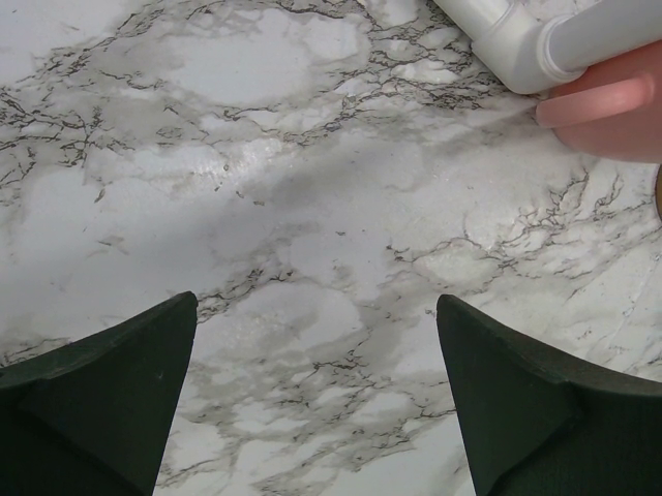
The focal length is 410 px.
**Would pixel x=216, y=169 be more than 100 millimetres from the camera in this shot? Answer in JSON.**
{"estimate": true}

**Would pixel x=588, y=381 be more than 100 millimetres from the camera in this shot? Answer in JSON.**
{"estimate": false}

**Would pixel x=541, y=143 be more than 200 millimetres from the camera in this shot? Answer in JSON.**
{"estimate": true}

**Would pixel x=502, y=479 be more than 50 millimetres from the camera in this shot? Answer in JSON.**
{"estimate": true}

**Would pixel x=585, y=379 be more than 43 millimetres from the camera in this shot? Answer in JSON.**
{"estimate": true}

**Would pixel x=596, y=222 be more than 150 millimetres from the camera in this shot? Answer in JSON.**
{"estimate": true}

